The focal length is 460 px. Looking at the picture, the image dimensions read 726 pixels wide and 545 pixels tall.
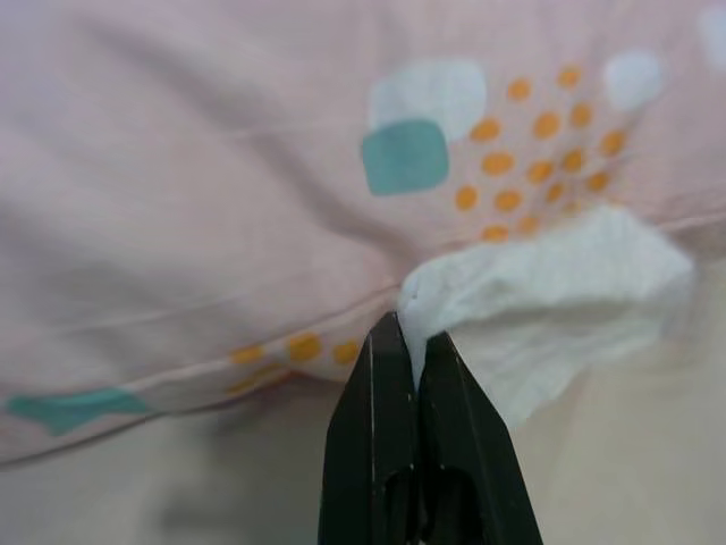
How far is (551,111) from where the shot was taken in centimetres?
13.2

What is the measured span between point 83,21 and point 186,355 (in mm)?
86

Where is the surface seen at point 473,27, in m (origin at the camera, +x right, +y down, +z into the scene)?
(0.030, -0.066, 0.125)

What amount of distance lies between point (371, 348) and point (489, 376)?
0.166 ft

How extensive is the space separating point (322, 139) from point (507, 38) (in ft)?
0.191

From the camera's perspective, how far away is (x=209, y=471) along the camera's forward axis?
0.164 meters

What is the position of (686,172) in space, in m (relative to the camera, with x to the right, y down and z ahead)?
(0.094, -0.028, 0.132)

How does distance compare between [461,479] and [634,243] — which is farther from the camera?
[634,243]

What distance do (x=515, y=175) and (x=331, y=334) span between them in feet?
0.230

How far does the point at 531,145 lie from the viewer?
133 mm

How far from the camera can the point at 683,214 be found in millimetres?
132

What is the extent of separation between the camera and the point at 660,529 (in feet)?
0.529

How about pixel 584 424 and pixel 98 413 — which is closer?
pixel 98 413

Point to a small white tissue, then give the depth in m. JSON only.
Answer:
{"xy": [546, 300], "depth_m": 0.112}

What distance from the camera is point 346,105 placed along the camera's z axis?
0.122m

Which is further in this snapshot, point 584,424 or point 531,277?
point 584,424

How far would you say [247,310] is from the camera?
124 mm

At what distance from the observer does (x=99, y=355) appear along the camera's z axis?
0.388ft
